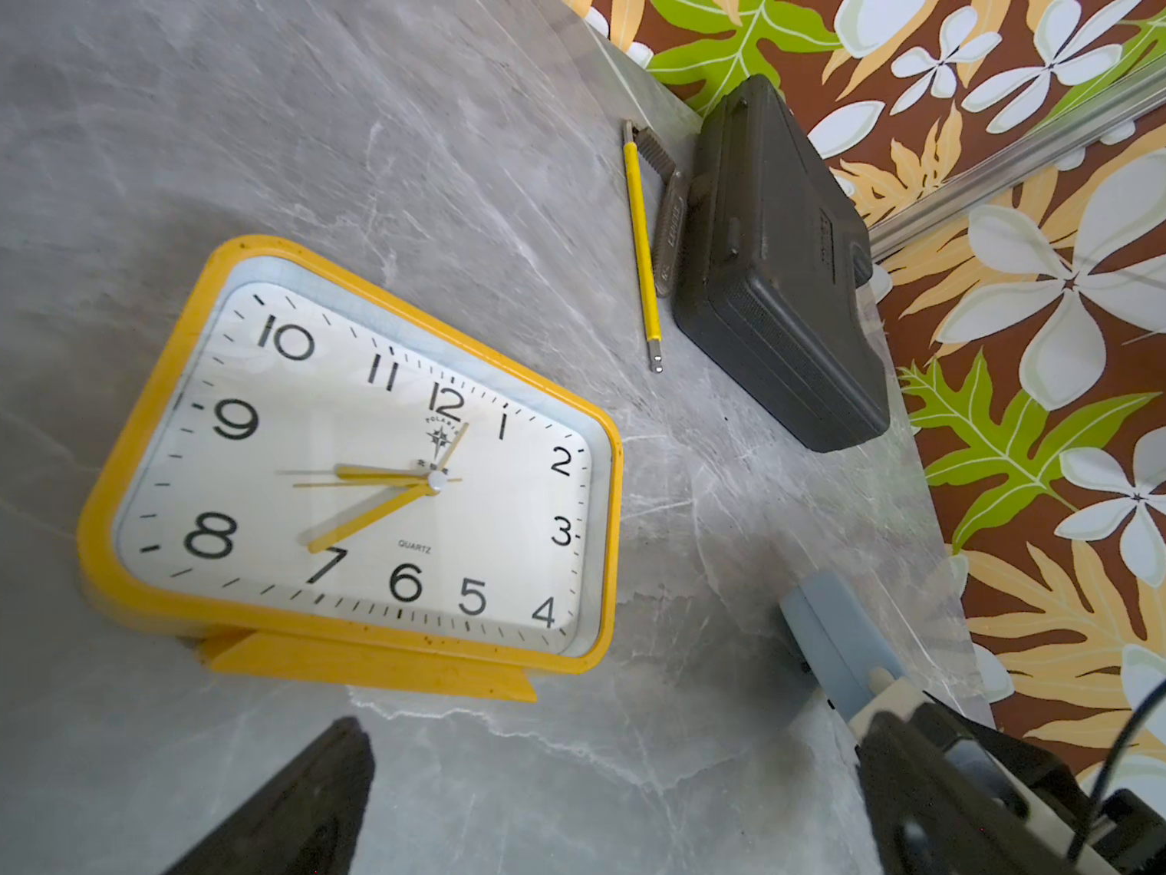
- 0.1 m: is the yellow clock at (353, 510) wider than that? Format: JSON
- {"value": true}
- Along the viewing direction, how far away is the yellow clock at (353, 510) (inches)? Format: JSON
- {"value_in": 5.9}
